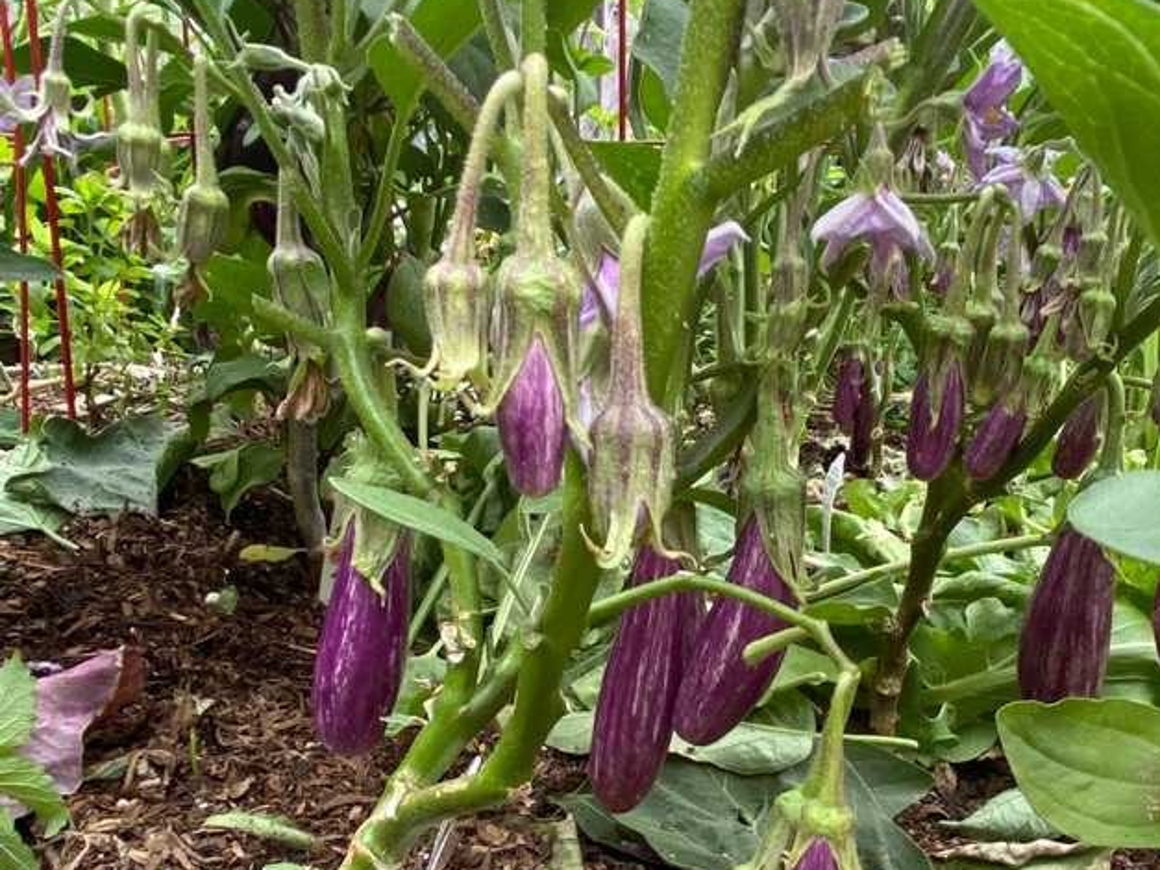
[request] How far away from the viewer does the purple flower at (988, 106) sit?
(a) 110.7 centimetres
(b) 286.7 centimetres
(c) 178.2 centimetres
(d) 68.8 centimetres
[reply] (d) 68.8 centimetres
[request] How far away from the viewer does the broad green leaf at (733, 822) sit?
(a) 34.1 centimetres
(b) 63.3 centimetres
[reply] (b) 63.3 centimetres
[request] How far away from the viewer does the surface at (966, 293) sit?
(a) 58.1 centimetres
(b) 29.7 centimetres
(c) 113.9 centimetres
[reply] (a) 58.1 centimetres
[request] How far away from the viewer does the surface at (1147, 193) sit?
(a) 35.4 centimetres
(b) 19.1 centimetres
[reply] (a) 35.4 centimetres
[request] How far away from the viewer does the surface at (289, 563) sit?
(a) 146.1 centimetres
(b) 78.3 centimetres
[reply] (b) 78.3 centimetres
